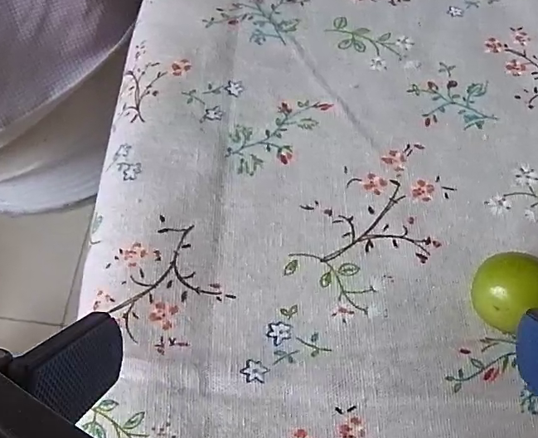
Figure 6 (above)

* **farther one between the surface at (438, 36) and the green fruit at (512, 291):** surface at (438, 36)
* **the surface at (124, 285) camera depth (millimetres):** 231
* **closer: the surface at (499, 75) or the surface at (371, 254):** surface at (371, 254)
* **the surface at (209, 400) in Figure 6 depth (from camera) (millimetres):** 206
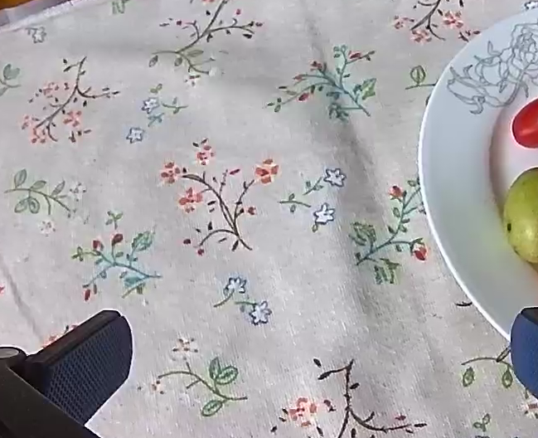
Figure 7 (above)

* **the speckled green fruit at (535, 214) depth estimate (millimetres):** 204
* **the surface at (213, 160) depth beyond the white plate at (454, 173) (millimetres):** 39
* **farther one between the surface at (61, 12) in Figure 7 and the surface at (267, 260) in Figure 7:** surface at (61, 12) in Figure 7
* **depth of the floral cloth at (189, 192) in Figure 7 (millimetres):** 269
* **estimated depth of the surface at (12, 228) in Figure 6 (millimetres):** 653
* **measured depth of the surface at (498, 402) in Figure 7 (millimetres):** 202
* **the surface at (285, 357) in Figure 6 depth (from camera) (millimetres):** 214
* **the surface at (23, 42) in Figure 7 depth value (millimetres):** 331
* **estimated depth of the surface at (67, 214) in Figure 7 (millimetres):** 274
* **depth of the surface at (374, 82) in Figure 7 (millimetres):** 280
